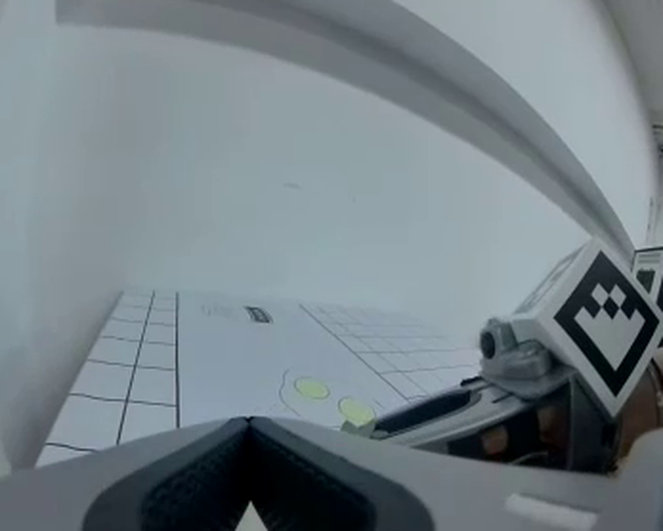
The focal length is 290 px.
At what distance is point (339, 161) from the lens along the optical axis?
0.648m

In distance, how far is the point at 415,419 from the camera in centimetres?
18.4

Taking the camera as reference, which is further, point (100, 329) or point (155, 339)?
point (100, 329)

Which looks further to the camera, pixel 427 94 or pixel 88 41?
pixel 427 94

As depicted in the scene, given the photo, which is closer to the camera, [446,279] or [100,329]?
[100,329]

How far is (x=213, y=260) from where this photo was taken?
1.857 ft

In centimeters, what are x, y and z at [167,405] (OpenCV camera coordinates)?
(-15.1, 13.7, 22.6)

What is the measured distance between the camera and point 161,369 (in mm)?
279

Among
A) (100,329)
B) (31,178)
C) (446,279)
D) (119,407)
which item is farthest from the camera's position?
(446,279)

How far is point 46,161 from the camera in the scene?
35.0 centimetres

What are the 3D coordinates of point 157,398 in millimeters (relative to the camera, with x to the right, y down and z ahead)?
(-165, 133, 230)

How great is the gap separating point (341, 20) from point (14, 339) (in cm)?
94.1

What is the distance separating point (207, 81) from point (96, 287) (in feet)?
1.560

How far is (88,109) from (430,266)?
3.035 feet

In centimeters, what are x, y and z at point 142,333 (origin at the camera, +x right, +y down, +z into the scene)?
(-26.5, 9.8, 34.3)

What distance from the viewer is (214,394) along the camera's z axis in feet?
0.889

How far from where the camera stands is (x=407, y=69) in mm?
675

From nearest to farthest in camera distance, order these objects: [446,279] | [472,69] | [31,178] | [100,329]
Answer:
[31,178], [100,329], [472,69], [446,279]

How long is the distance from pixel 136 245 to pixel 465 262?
93.8 centimetres

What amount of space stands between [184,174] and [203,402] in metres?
0.432

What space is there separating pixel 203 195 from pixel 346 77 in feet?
1.371

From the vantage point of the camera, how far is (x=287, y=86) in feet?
1.804

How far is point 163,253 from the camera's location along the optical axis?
0.510 m
